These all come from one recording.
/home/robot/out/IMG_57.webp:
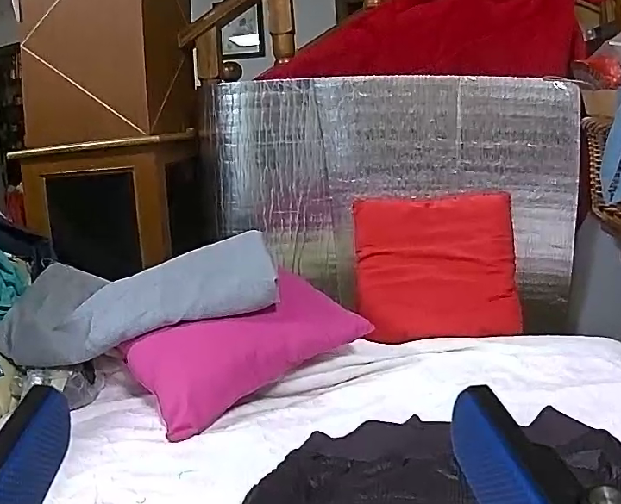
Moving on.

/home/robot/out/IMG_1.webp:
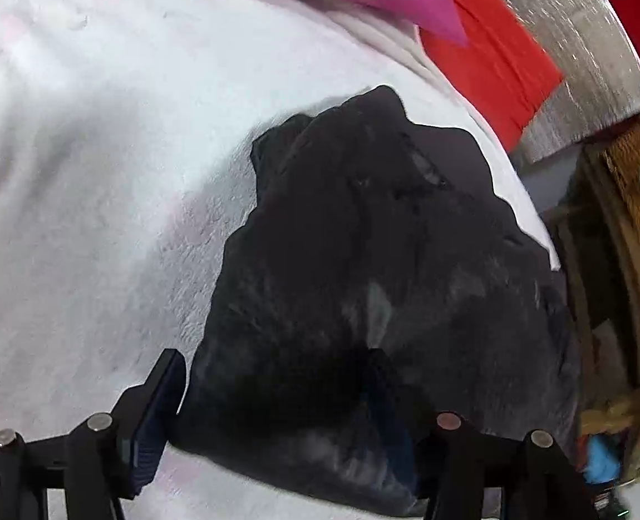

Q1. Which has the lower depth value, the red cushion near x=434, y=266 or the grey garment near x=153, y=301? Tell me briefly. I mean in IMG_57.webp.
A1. Should be the grey garment.

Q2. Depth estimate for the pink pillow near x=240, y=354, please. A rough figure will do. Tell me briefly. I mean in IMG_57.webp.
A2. Looks like 84 cm.

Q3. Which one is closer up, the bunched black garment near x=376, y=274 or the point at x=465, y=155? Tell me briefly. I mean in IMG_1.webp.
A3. Going with the bunched black garment near x=376, y=274.

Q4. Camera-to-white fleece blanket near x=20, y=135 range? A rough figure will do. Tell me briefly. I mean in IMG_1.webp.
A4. Looks like 11 cm.

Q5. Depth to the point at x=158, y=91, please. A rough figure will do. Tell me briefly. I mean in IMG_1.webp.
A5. I'd say 16 cm.

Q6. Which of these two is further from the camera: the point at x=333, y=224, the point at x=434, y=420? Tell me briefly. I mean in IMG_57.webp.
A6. The point at x=333, y=224 is further away.

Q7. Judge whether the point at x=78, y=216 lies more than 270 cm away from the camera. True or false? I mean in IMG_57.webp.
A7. False

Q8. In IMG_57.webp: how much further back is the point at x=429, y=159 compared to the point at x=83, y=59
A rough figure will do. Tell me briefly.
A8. The gap is 18 cm.

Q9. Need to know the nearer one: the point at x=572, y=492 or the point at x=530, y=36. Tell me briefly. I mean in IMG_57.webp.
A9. The point at x=572, y=492 is nearer the lens.

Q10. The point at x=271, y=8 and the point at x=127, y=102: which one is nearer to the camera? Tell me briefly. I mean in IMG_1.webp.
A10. The closer one is the point at x=127, y=102.

